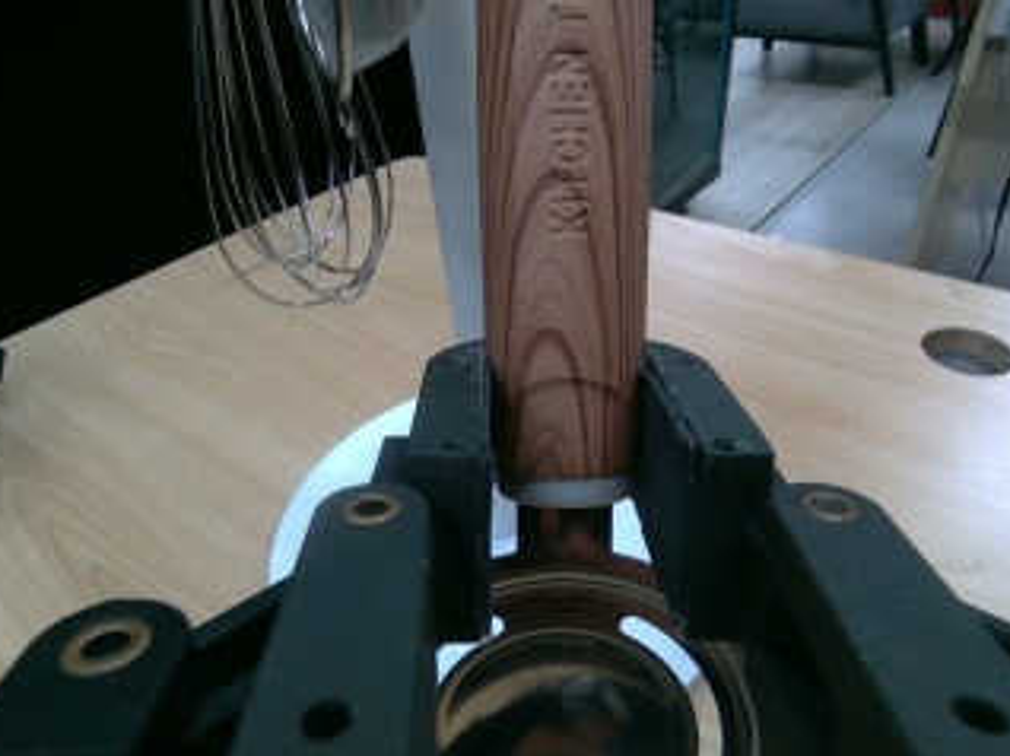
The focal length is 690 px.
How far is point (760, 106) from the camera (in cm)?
286.9
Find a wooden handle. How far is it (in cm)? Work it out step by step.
Pixel: (563, 239)
Edges: (484, 255), (646, 255)
Size in pixels = 646 − 484 = 162 px
Physical size ≈ 2.3 cm
Depth = focal length × physical size / size in pixels = 690 × 2.3 / 162 = 9.8 cm
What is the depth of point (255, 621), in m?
0.069
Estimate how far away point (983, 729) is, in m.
0.049
